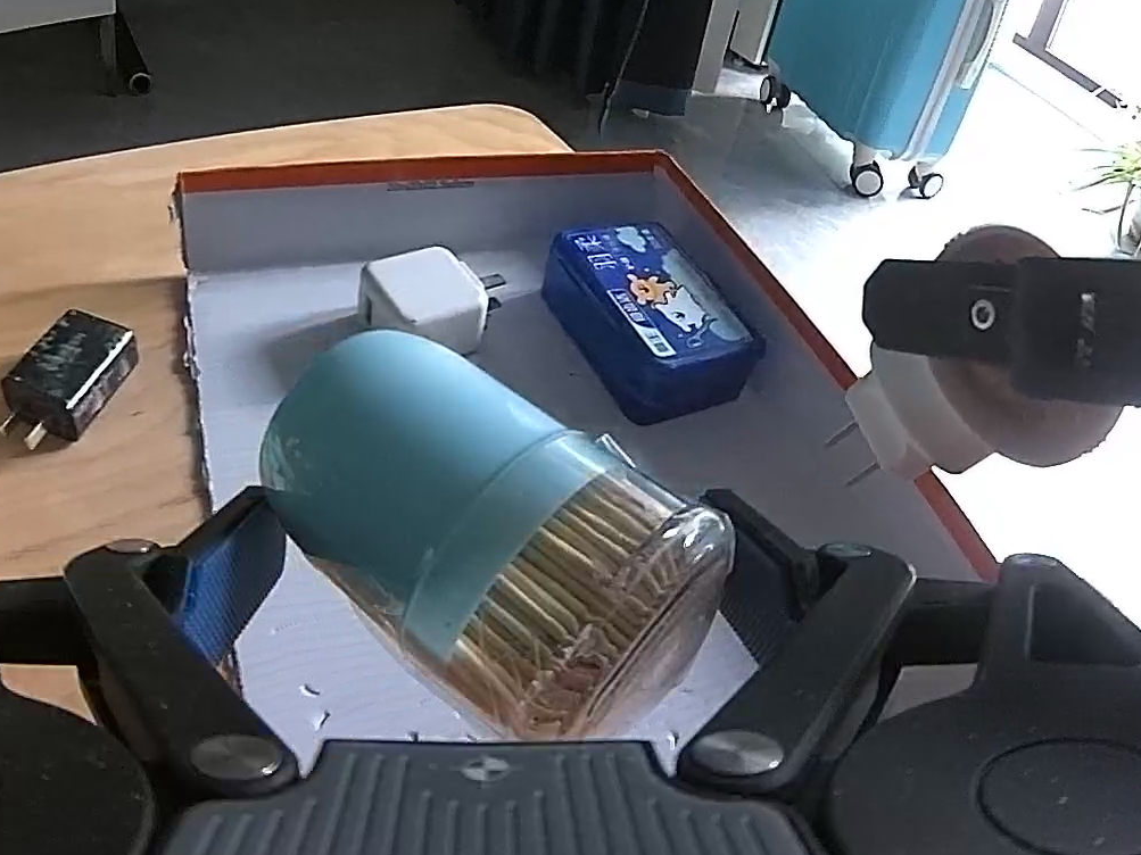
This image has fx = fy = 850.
### If the camera turned toward the orange-rimmed box at column 761, row 283 and badly overshot, from which edge of the view would the orange-rimmed box at column 761, row 283 leave, left or right?
left

### To slide the black charger at column 68, row 378 to the horizontal centre of the photo, which way should it move, left or right?
right

### To protect a centred gripper from the black charger at column 68, row 378, on which side should a bumper pad go, left or right?
left

